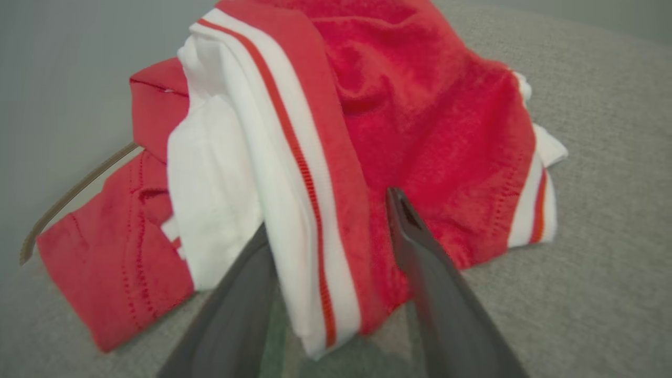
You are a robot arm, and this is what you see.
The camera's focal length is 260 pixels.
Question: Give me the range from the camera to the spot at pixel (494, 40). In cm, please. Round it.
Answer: 18

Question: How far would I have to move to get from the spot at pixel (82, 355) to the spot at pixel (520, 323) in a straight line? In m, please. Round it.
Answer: 0.16

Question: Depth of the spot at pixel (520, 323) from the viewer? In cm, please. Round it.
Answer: 8

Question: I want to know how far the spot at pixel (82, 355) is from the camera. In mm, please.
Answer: 91

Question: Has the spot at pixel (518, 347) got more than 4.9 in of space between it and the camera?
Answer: Nope

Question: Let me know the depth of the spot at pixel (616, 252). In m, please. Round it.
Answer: 0.09

